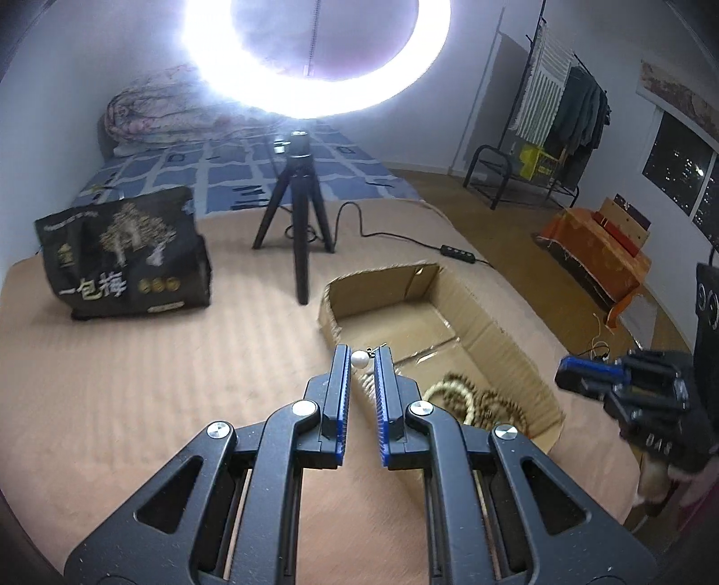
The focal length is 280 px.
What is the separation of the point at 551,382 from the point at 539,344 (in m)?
0.07

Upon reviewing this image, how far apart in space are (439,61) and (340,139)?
1050 millimetres

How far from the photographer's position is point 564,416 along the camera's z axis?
0.20m

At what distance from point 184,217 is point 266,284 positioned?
0.15 metres

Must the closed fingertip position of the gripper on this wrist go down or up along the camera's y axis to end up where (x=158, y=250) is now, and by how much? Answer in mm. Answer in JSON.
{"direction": "up", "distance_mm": 71}

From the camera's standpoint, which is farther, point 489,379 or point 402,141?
point 402,141

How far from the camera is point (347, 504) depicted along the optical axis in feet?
0.59

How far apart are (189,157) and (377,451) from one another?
87.1 cm

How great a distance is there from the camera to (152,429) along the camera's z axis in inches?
7.04

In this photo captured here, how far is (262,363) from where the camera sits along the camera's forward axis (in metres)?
0.27

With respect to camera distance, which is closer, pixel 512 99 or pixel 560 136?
pixel 560 136

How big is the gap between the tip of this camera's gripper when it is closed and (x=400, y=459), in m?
0.07

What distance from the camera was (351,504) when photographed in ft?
0.59

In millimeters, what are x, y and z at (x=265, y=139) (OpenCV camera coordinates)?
(-340, -521, 860)

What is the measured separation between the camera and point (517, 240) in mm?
1428

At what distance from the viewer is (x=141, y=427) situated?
0.576 ft

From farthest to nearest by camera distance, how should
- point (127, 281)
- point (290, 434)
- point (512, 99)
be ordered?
point (512, 99) > point (127, 281) > point (290, 434)

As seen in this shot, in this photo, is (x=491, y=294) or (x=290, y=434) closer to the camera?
(x=290, y=434)

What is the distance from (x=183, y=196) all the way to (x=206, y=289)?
115 mm

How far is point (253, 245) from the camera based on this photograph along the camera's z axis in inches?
15.72

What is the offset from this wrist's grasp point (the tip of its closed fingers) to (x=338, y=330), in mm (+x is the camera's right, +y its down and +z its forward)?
(-19, 5, 107)

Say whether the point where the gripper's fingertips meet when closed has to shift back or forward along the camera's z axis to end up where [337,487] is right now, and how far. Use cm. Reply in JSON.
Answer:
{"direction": "forward", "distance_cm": 6.0}

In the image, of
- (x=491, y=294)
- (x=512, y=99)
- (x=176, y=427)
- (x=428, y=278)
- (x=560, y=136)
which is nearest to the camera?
(x=176, y=427)

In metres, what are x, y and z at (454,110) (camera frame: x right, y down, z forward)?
(0.665, -1.239, 1.608)

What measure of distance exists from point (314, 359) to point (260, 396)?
2.79 inches

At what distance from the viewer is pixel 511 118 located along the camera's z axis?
137.7 centimetres

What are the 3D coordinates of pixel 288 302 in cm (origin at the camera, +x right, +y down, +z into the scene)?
(-9.0, 2.2, 33.6)
